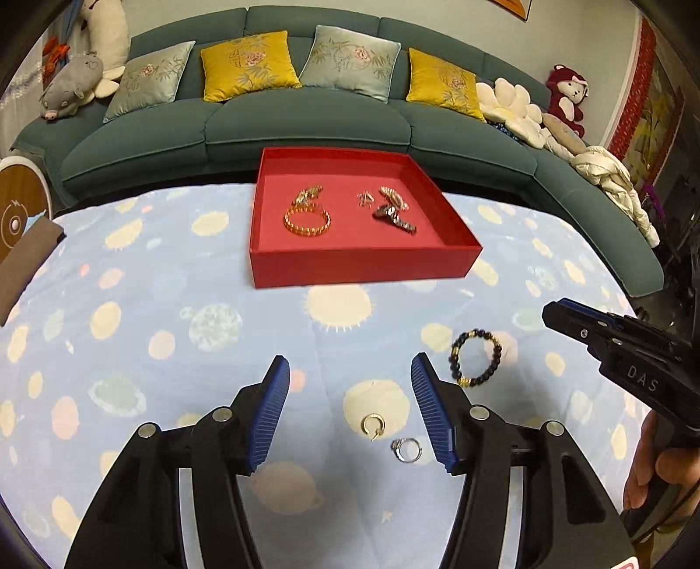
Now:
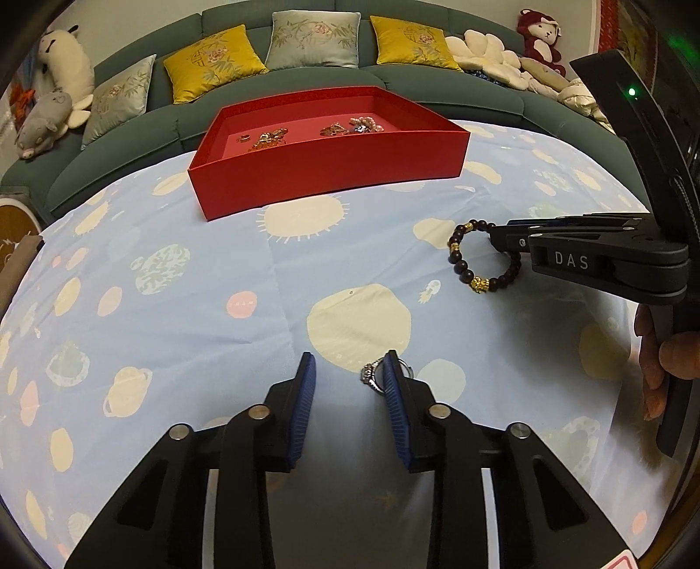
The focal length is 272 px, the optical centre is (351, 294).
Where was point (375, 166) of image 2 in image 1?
[401, 269]
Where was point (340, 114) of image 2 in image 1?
[371, 177]
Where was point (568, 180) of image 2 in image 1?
[556, 276]
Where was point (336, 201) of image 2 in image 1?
[366, 295]
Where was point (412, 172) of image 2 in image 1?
[428, 274]
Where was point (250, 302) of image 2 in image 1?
[300, 380]
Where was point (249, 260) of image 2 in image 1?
[297, 341]
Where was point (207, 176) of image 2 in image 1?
[263, 258]
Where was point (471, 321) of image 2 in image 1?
hidden
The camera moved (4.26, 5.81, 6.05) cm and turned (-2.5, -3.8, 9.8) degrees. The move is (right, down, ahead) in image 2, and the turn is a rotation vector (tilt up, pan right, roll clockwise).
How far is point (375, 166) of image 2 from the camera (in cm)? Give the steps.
In image 1: (401, 269)
Lens distortion: too large to triangulate
Estimated depth ≈ 20.4 cm
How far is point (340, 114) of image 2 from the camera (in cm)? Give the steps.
In image 1: (371, 177)
Lens distortion: too large to triangulate
Estimated depth ≈ 35.6 cm
